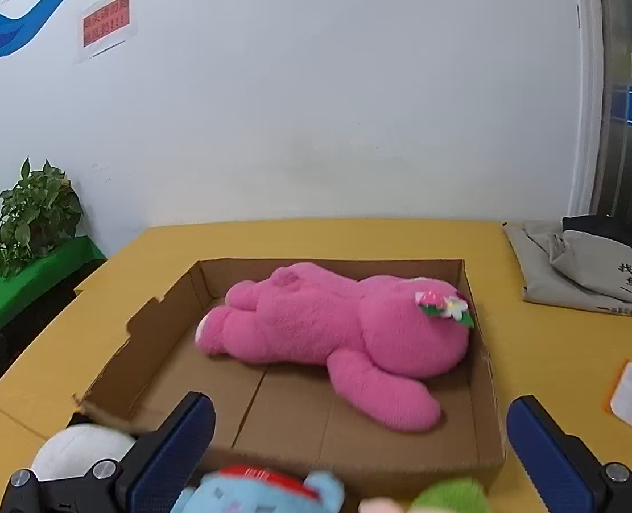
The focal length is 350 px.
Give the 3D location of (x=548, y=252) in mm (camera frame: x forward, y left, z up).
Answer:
(626, -484, 19)

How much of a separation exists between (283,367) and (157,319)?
0.211 m

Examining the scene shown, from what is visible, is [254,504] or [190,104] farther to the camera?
[190,104]

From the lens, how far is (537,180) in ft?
2.663

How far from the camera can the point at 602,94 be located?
64.4cm

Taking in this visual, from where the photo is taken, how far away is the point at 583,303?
1.619ft

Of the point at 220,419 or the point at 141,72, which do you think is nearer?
the point at 220,419

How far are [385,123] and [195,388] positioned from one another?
2.422ft

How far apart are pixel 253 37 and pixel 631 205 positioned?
1116 millimetres

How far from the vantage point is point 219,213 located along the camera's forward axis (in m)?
1.054

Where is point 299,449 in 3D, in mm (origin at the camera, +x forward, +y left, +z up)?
(344, 23, -208)

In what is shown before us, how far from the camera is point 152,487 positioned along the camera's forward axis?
67 millimetres

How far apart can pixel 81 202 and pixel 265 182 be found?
2.574 feet

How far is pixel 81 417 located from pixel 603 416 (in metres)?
0.638

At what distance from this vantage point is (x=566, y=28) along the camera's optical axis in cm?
60.5

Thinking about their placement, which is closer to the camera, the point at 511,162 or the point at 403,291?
the point at 403,291

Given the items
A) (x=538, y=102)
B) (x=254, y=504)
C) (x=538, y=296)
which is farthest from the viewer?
(x=538, y=102)

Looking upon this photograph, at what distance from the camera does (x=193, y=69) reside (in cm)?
86.2

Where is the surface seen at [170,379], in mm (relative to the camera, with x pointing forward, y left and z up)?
(458, 215, -171)

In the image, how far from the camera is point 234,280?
2.005ft

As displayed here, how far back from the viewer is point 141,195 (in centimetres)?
107.5

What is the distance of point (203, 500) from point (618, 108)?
1.156 meters

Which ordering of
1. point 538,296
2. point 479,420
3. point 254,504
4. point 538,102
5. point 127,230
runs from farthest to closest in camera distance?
point 127,230
point 538,102
point 538,296
point 479,420
point 254,504
